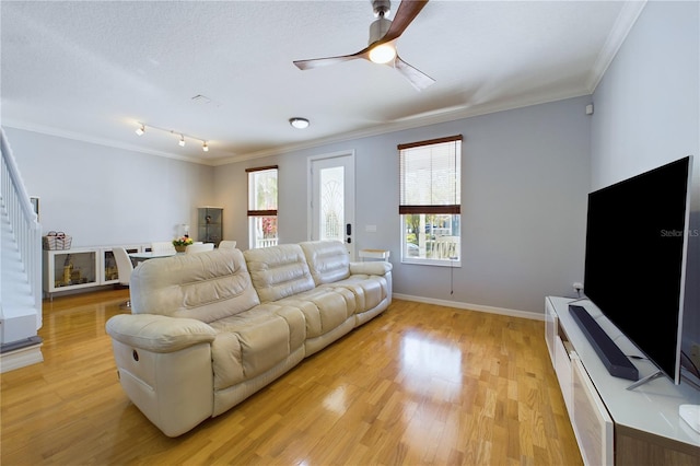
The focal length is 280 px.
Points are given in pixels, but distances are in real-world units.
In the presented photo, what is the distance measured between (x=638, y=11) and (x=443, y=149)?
210 centimetres

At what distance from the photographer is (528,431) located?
5.23 ft

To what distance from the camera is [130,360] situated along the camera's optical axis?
1.65 m

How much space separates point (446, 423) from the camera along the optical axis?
166 centimetres

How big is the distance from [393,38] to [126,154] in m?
5.48

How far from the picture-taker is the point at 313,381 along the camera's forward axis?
211 cm

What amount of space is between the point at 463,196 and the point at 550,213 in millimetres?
969

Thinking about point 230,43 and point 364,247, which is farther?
point 364,247

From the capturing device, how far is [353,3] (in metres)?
1.85

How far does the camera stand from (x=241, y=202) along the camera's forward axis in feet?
20.1

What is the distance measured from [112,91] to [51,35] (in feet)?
3.26

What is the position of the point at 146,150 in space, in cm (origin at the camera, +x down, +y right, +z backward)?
(-155, -383, -534)

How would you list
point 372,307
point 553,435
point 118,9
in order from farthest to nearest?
point 372,307, point 118,9, point 553,435

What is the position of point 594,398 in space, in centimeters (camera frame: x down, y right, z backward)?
(66, 97, -113)

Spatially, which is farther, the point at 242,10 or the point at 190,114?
the point at 190,114

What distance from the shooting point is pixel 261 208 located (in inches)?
231

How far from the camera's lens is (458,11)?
1.93 meters

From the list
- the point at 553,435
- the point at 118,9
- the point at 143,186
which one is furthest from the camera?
the point at 143,186

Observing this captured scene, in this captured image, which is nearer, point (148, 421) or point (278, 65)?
point (148, 421)

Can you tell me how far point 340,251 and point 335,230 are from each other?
114 cm

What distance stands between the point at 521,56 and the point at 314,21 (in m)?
1.80

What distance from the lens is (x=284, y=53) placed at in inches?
94.7

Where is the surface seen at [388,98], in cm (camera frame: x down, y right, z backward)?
(-157, 46, -333)
